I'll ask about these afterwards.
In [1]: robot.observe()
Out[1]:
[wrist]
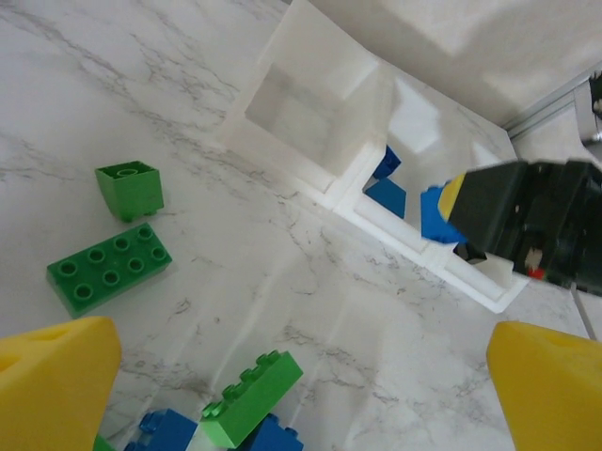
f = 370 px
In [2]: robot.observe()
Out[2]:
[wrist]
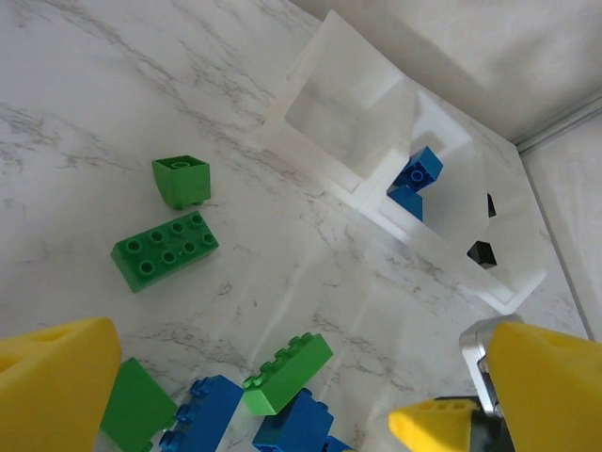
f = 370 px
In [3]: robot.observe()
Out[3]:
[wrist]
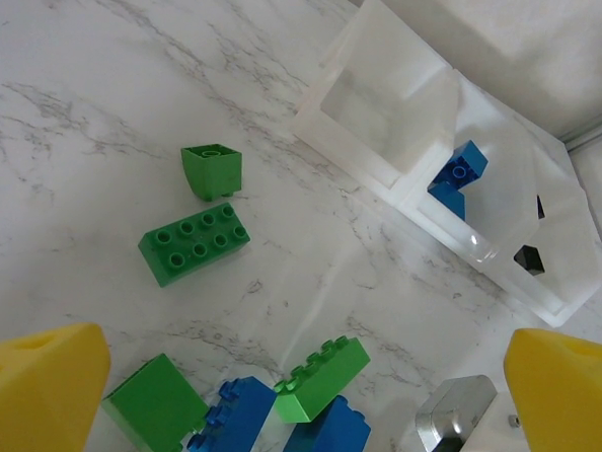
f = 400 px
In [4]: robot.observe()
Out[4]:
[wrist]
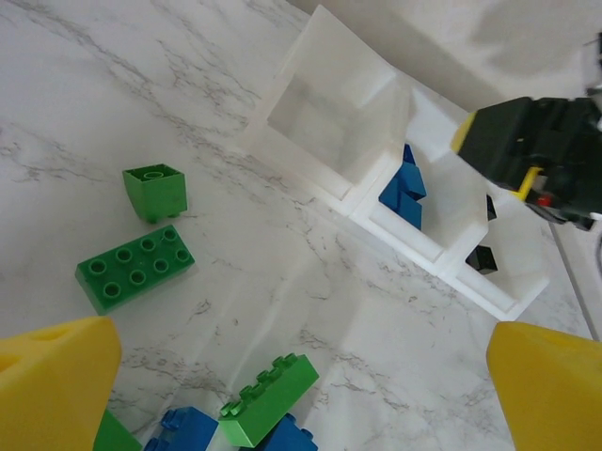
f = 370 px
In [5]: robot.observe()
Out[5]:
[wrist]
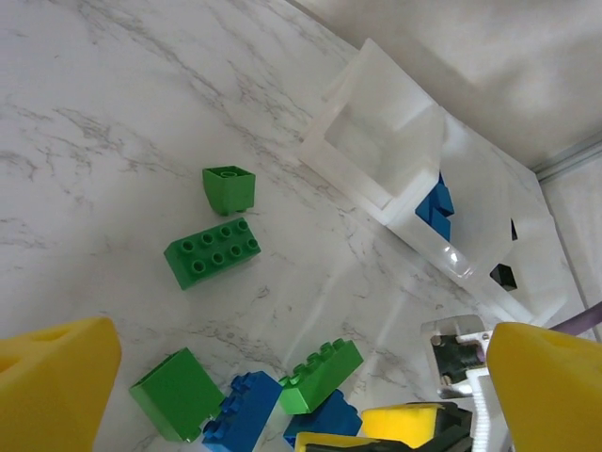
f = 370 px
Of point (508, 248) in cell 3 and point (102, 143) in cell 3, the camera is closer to point (102, 143) in cell 3.
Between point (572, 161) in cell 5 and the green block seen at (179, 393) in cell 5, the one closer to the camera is the green block seen at (179, 393) in cell 5.
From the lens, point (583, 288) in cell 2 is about 668 mm away.
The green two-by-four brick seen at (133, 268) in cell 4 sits 226 mm from the camera.
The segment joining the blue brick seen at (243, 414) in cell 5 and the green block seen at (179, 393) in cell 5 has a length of 41 mm.
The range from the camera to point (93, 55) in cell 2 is 299 mm.
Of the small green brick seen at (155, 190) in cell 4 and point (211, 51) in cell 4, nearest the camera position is the small green brick seen at (155, 190) in cell 4.
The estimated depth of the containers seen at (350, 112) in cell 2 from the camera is 470 mm.
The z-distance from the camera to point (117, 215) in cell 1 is 249 mm.
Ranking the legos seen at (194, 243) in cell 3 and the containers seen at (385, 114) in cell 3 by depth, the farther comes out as the containers.
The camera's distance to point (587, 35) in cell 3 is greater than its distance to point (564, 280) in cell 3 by 156 mm.
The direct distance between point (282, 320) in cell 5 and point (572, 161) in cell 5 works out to 799 mm.
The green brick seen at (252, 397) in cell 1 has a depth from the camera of 223 mm.
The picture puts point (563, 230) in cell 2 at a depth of 717 mm.
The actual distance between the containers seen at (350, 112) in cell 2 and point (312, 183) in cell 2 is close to 143 mm.
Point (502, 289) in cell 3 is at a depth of 448 mm.
